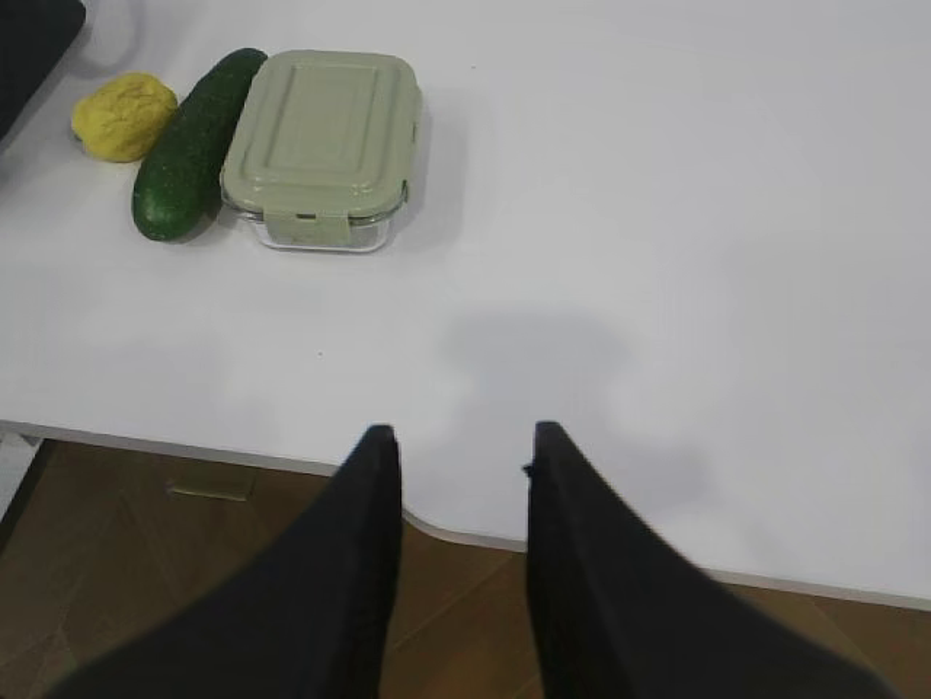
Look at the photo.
[request] Give a pixel on the lunch box, and its distance along the optical axis in centimetres. If something is missing from the image, reply "missing".
[reply] 323,146, 42.3 centimetres
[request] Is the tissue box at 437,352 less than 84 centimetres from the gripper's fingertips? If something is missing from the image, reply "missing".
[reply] missing
